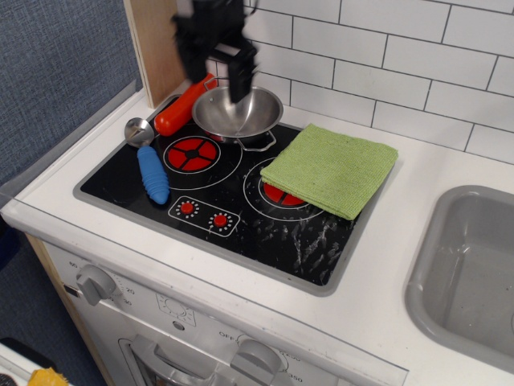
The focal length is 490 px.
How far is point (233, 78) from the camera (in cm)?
46.5
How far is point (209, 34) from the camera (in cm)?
45.1
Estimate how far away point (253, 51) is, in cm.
44.3
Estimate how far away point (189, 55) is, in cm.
49.5
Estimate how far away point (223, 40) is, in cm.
45.4
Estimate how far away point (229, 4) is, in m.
0.44
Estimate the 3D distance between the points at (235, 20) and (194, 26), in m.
0.04
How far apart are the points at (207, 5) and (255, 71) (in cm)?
7.5
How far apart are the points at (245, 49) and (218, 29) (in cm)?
3.1
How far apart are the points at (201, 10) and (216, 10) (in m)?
0.01
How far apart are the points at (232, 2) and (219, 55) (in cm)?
5.1
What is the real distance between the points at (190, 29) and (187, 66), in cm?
4.5
